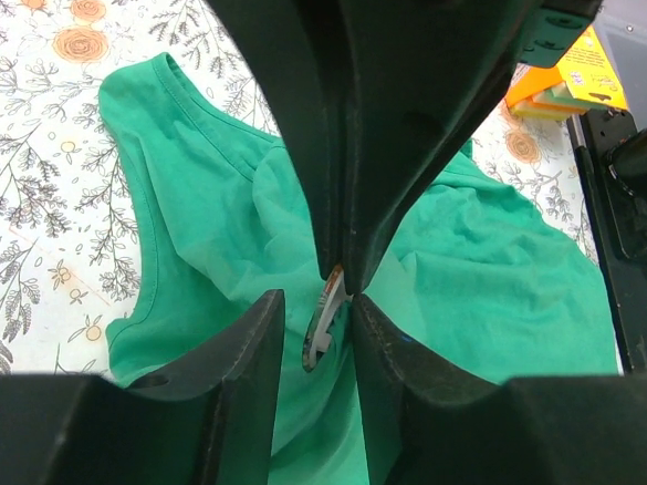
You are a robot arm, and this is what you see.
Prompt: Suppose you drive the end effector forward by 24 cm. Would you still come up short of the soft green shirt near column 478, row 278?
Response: no

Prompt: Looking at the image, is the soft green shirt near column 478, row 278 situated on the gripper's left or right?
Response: right

